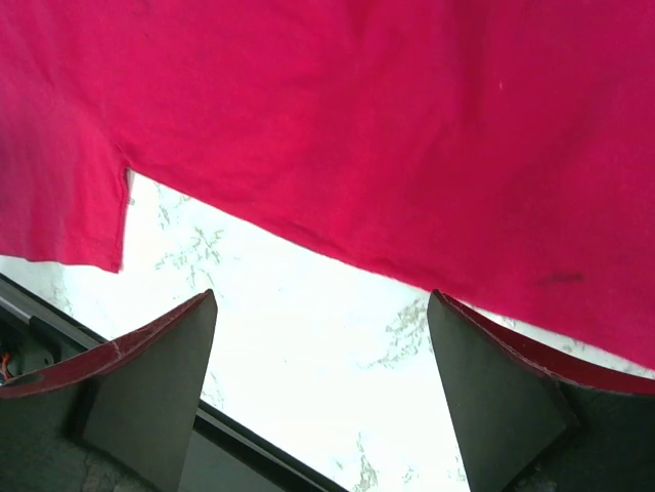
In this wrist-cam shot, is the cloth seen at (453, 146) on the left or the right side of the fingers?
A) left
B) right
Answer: B)
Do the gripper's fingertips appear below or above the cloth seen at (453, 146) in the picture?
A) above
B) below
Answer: B)
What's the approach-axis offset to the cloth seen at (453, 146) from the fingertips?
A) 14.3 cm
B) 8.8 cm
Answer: B)
